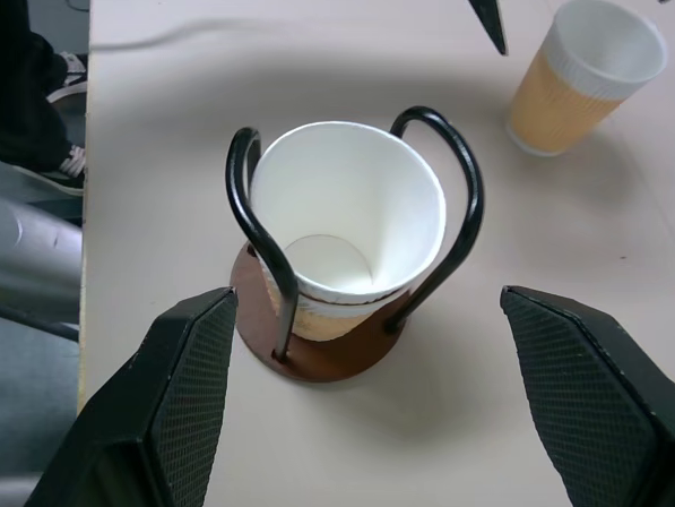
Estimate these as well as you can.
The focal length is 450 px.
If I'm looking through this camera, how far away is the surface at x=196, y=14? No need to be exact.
The surface at x=196, y=14 has a depth from the camera of 350 millimetres.
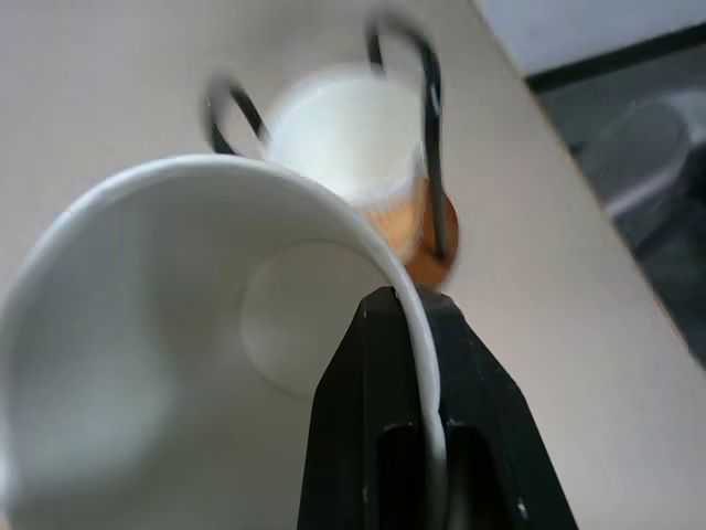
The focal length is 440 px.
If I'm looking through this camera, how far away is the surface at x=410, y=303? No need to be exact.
The surface at x=410, y=303 has a depth from the camera of 68 millimetres.
